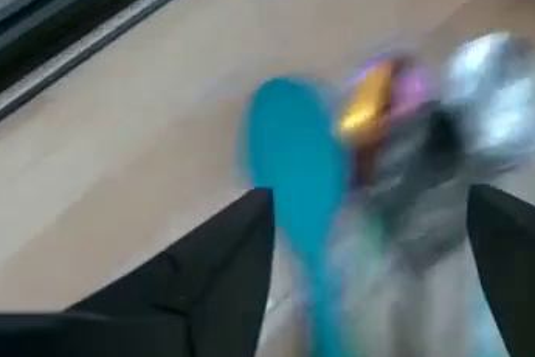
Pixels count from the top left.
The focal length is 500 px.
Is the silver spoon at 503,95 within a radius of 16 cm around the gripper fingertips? Yes.
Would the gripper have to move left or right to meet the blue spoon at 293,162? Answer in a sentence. To line up with the blue spoon at 293,162, the gripper must shift left.
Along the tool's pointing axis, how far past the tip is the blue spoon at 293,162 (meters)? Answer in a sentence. The fingertips would draw level with the blue spoon at 293,162 after a forward move of 0.066 m.
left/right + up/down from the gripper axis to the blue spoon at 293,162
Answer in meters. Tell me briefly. Move 0.020 m to the left and 0.022 m down.
